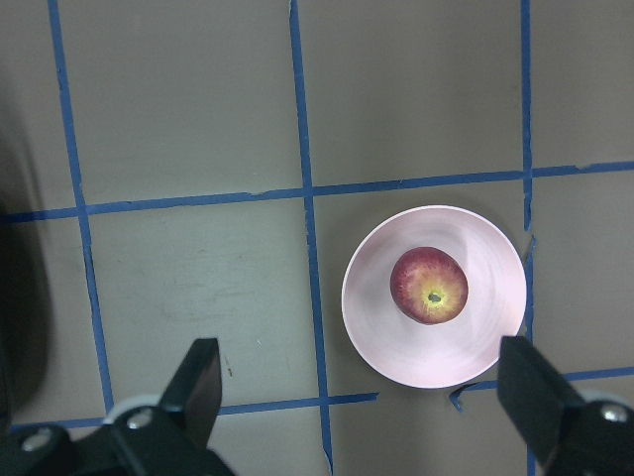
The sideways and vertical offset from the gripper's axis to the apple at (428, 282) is 7.9 centimeters to the right and 6.0 centimeters down.
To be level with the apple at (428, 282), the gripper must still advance 27.0 centimeters.
